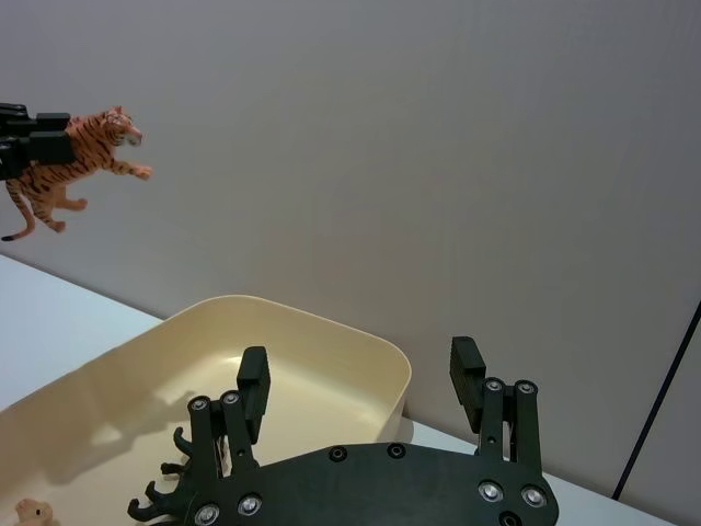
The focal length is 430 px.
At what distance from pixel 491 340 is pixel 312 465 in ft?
0.983

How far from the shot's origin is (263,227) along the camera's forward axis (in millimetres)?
446

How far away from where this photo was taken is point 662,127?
0.280 metres

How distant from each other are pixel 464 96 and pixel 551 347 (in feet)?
0.713

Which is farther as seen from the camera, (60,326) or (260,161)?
(60,326)

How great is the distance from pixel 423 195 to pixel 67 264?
537mm

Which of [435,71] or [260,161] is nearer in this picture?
[435,71]

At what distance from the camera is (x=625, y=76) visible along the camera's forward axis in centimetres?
27.8

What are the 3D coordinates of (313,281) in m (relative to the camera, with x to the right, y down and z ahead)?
(-0.040, 0.019, 0.443)

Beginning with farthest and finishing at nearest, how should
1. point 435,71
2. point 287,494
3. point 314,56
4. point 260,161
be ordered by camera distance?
point 260,161 → point 314,56 → point 435,71 → point 287,494

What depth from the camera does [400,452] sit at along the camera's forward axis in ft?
0.391

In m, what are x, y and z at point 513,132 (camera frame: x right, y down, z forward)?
(0.119, -0.097, 0.318)

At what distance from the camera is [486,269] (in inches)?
14.27

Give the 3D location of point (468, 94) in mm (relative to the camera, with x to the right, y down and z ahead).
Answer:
(86, -126, 321)

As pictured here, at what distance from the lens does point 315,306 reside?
0.454 meters

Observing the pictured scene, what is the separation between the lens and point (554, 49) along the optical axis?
0.288 meters

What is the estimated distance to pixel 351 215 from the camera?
15.68 inches

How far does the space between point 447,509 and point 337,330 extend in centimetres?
33.5

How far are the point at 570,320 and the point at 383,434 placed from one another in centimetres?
17.7

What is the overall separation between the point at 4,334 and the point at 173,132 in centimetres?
32.6

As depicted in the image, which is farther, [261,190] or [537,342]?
[261,190]

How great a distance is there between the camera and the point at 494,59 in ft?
1.001

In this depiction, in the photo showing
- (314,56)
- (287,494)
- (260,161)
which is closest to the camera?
(287,494)
